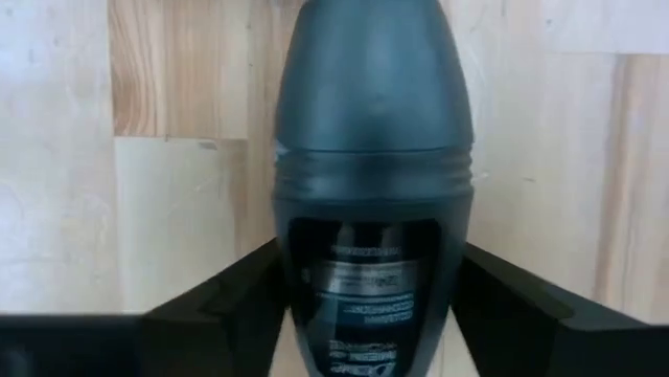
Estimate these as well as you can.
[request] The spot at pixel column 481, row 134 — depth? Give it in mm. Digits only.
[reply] 102
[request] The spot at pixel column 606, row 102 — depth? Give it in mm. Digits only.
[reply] 99
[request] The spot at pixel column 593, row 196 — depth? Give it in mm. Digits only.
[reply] 103
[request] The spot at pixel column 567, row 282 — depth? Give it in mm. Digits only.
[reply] 107
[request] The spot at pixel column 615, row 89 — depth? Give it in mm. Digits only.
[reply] 99
